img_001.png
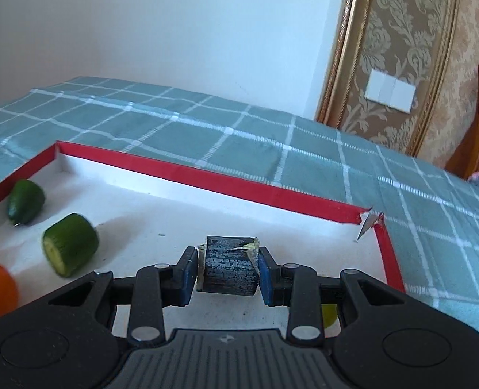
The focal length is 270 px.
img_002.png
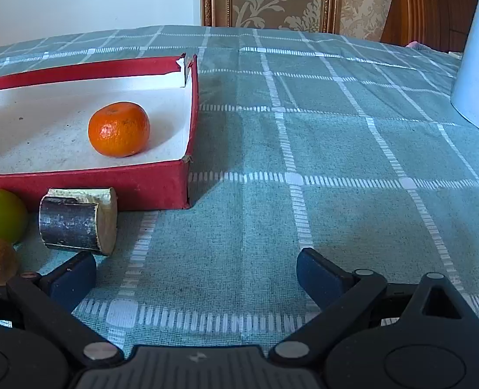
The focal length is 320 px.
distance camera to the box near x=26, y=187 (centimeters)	15.8
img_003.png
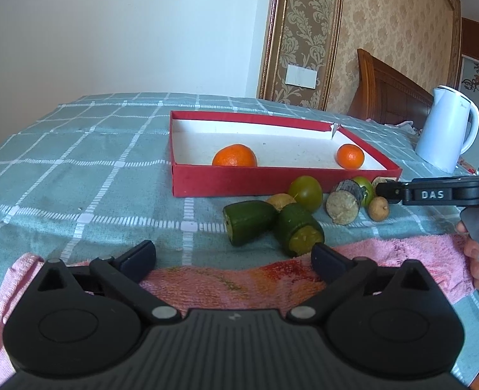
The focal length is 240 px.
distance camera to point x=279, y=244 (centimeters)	18.1
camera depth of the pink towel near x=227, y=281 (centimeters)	13.1
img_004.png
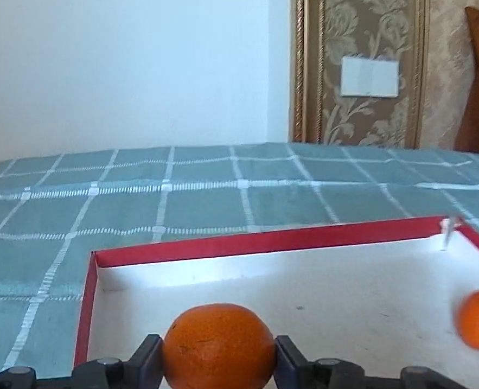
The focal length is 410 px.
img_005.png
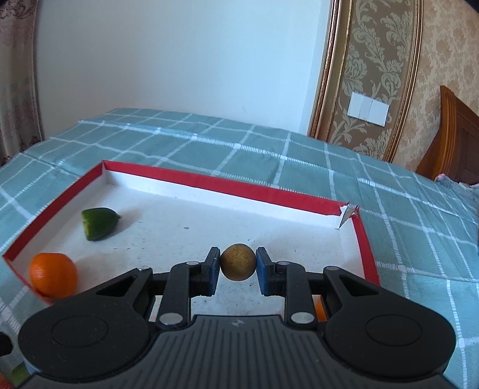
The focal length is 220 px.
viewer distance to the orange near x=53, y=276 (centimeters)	11.4
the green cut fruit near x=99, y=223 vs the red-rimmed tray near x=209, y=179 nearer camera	green cut fruit
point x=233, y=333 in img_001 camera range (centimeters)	5.7
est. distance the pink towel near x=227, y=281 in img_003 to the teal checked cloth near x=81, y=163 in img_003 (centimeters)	23.4
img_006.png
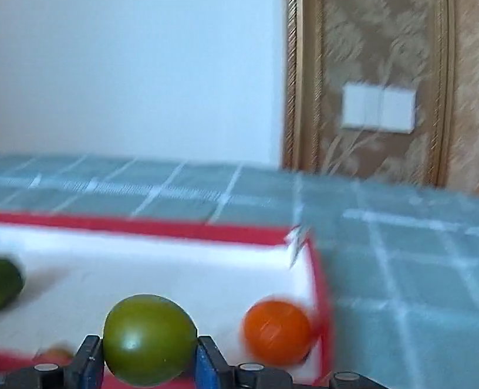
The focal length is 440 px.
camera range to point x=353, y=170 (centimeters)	94.4
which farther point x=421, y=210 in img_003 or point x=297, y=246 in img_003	point x=421, y=210 in img_003
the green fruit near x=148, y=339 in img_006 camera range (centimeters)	12.4
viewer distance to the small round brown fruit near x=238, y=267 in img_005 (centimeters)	11.8
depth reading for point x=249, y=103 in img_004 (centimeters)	90.9
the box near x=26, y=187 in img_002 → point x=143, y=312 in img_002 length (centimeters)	10.0
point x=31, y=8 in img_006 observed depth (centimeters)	82.9
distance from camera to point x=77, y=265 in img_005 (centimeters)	16.3
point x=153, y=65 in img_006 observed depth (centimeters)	90.8
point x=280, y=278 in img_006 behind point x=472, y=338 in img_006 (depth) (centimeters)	6.4
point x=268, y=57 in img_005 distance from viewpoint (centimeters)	65.8
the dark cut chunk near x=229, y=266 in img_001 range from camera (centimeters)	12.6
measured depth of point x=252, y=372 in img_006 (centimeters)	9.6
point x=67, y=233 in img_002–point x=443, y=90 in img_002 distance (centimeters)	51.0
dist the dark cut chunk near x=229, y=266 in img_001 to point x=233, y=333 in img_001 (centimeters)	6.9
